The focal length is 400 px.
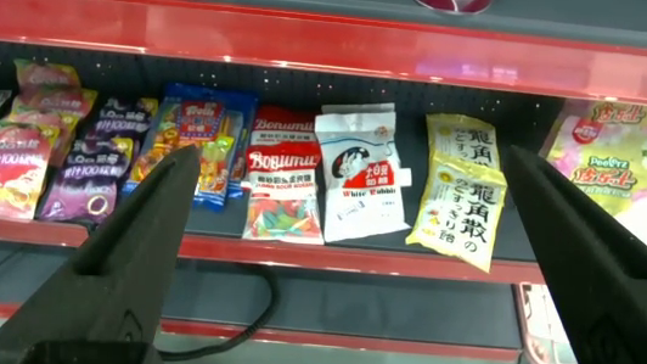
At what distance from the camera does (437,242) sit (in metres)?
0.629

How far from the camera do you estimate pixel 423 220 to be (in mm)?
646

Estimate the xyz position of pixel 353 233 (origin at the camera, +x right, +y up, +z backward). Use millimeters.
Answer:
(47, -82, -639)

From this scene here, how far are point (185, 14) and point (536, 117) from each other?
71.6 cm

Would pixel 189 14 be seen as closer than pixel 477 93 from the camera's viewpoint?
Yes

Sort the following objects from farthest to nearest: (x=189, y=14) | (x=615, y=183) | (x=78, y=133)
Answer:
1. (x=78, y=133)
2. (x=615, y=183)
3. (x=189, y=14)

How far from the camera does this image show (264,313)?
3.080 ft

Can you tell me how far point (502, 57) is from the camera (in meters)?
0.287

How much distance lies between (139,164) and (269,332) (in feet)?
1.659

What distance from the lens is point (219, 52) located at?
28.8cm

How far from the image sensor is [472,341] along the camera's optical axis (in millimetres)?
963

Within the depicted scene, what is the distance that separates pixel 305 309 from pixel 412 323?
0.849 ft

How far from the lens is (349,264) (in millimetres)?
643

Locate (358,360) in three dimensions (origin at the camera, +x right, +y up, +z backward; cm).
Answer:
(8.3, -43.4, -98.3)

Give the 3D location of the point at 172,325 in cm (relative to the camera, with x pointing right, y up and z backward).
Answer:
(-35.3, -33.5, -93.8)

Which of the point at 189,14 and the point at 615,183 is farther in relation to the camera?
the point at 615,183

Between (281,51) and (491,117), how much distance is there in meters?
0.615

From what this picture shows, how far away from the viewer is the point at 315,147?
679 mm

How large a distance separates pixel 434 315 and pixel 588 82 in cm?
79.9

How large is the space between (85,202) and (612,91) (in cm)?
68.1

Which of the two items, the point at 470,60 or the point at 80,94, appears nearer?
the point at 470,60

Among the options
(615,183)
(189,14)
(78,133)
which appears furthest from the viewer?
(78,133)

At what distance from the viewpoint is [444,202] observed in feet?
2.185
